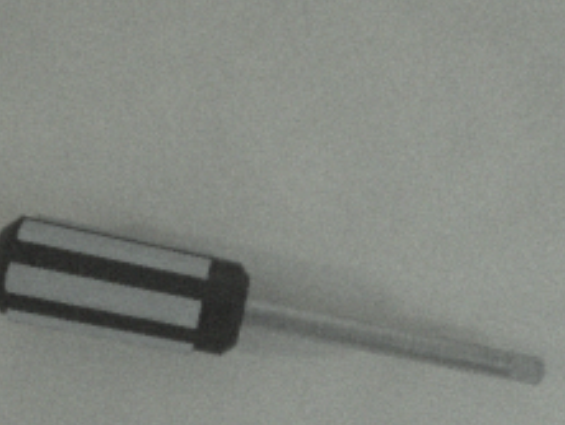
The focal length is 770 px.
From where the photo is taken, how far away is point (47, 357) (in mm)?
198

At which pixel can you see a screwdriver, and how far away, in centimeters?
[187,301], 18.1 centimeters

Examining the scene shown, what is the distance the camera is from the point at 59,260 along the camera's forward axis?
180 mm

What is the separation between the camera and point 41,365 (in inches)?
7.77

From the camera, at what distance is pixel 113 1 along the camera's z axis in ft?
0.735

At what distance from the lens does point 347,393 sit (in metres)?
0.203

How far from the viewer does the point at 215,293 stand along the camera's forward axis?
0.597ft

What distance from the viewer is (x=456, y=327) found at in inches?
8.33
